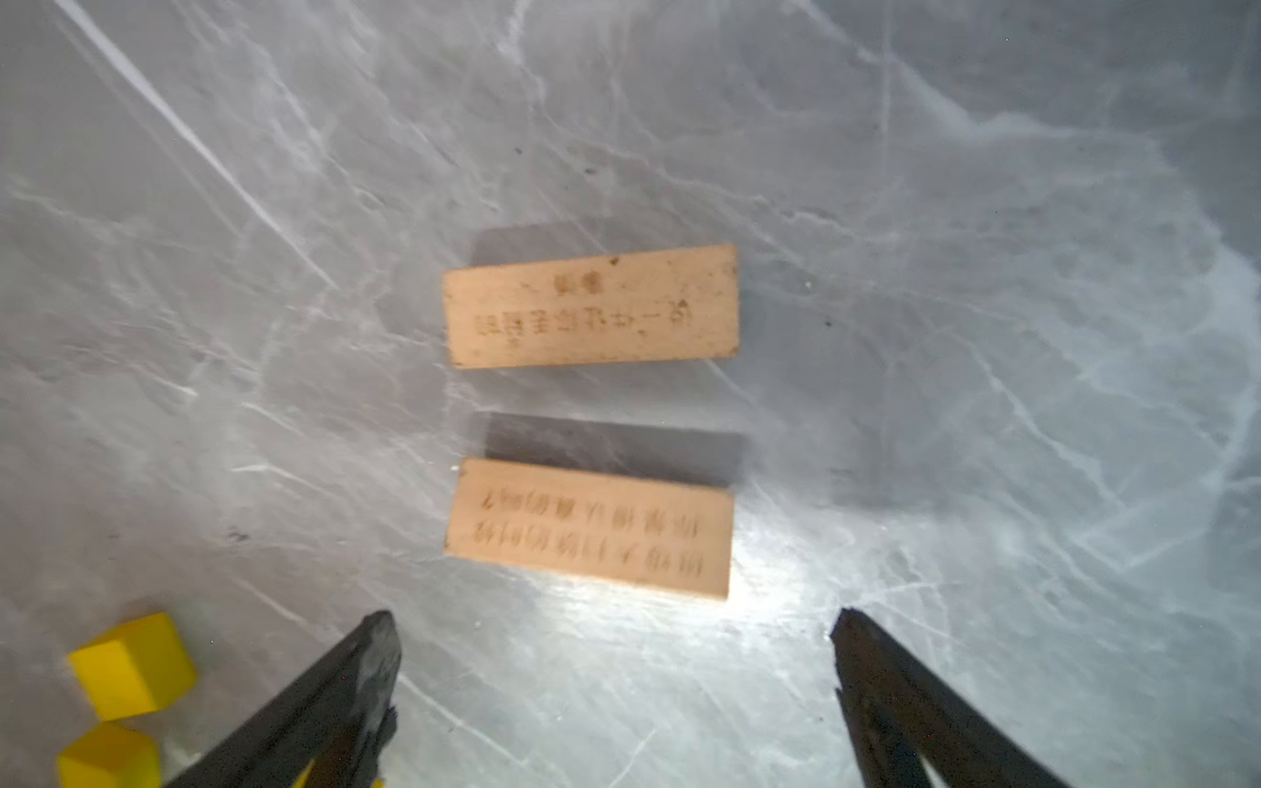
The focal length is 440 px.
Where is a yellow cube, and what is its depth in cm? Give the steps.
Position in the image: (133, 666)
Edges: (114, 627), (155, 710)
Size in pixels = sqrt((155 - 114)^2 + (710 - 627)^2) = 93 px
Physical size ≈ 3.3 cm
Distance from the camera = focal length * physical size / size in pixels = 440 * 3.3 / 93 = 15.6 cm
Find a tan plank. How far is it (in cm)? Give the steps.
Position in the image: (654, 305)
Edges: (446, 315), (738, 300)
Size in pixels = sqrt((738 - 446)^2 + (315 - 300)^2) = 292 px
Physical size ≈ 7.4 cm
Distance from the camera = focal length * physical size / size in pixels = 440 * 7.4 / 292 = 11.2 cm
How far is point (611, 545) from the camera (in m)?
0.12
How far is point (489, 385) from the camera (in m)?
0.13
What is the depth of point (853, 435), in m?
0.12
